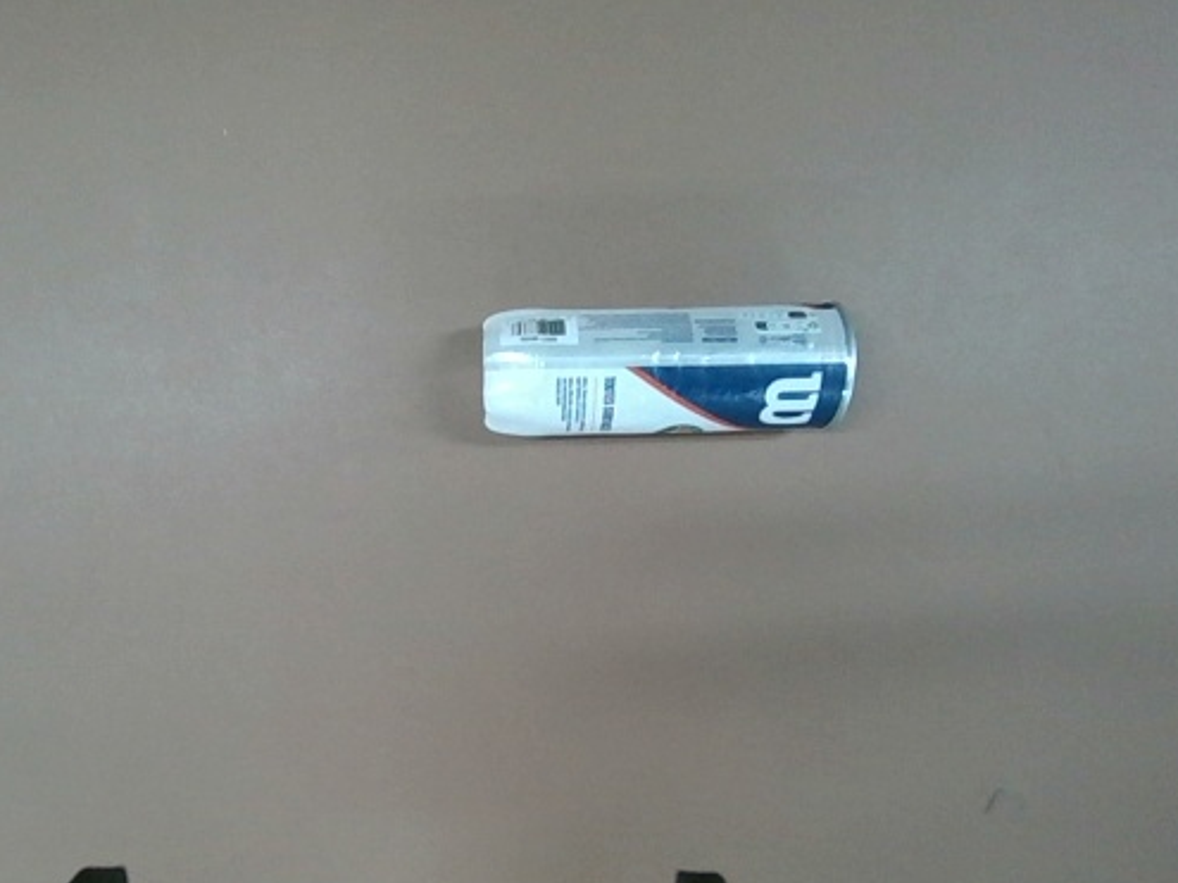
- Tell me if the can is wider than 100 millimeters. Return a boolean.
- false
- Okay, and how long is the can in mm?
- 209 millimeters
- The can is how far from the camera in mm?
- 517 millimeters
